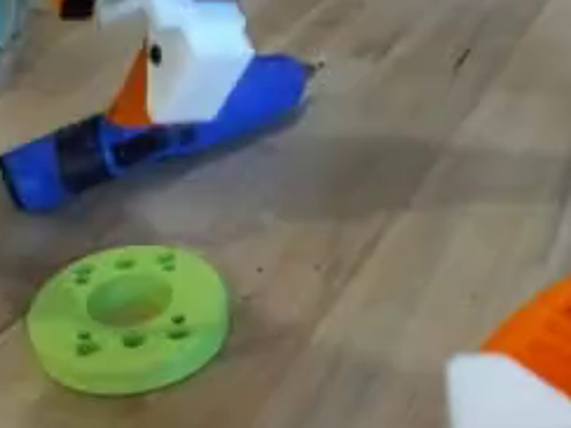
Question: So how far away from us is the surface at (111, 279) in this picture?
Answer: About 0.425 m

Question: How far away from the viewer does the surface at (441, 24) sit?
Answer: About 0.730 m

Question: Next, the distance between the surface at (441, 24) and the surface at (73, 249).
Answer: About 0.395 m

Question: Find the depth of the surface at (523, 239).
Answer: About 0.473 m

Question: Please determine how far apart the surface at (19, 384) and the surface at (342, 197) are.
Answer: About 0.207 m

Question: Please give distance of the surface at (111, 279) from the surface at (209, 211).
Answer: About 0.095 m

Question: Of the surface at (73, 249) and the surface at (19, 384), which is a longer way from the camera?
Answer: The surface at (73, 249)

